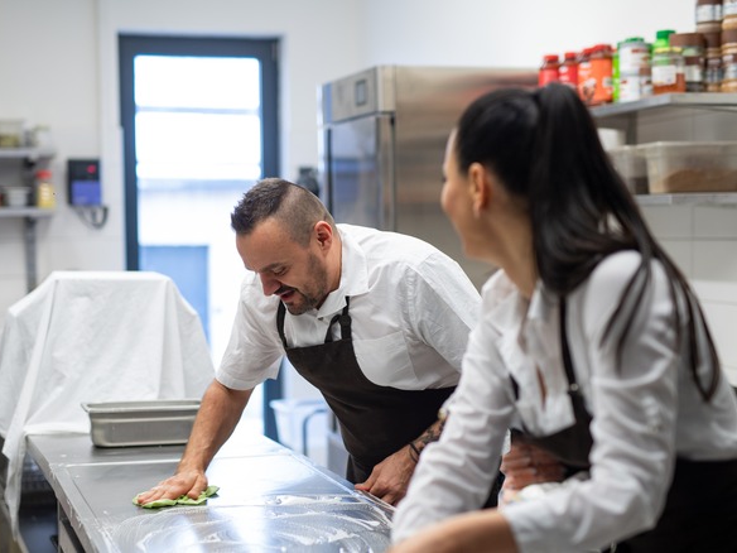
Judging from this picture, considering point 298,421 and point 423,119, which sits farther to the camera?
point 298,421

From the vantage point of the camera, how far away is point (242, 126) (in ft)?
18.6

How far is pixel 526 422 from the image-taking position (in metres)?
1.22

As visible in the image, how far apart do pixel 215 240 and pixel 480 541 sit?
15.4 ft

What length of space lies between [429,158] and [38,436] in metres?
1.92

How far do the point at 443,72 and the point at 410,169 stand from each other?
0.41 m

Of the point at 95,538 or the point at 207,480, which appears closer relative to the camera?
the point at 95,538

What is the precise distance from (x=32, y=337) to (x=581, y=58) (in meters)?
1.90

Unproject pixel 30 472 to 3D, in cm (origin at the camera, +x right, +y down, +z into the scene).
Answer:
(-105, 61, 318)

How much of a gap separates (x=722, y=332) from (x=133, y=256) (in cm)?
330

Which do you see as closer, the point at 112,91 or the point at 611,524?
the point at 611,524

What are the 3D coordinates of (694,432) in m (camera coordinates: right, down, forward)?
(0.35, 0.17, 1.13)

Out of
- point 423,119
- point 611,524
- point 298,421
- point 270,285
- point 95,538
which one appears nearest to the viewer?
point 611,524

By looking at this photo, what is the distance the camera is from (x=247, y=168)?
5.69 metres

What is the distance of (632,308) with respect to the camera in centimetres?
101

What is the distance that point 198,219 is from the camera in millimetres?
5566

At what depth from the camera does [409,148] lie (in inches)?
159

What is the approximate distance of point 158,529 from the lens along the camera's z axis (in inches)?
71.4

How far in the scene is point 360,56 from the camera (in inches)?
226

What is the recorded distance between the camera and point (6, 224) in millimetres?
5172

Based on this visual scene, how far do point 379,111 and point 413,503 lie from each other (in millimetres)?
2950

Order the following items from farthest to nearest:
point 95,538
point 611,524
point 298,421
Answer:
1. point 298,421
2. point 95,538
3. point 611,524

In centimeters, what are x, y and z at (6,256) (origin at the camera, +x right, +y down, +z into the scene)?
(-184, -10, 518)
